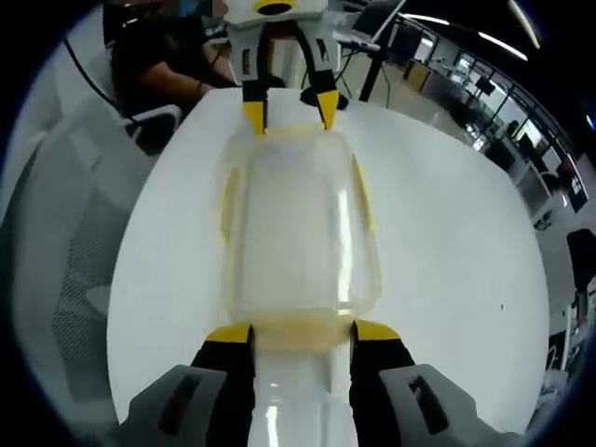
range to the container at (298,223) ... 19.3 centimeters
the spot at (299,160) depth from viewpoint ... 24.5 centimeters
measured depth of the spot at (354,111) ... 36.1 centimeters
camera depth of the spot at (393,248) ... 21.6 centimeters
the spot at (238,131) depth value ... 27.2 centimeters
